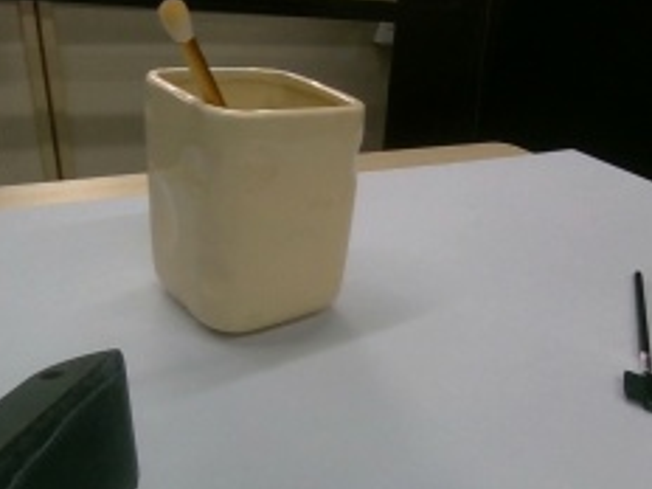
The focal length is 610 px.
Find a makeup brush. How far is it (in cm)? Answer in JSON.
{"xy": [184, 29], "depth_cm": 22.5}
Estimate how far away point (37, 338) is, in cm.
28.1
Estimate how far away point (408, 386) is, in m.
0.288
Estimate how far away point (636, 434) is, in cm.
27.9
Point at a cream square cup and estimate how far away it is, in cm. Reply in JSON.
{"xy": [254, 155], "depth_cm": 24.9}
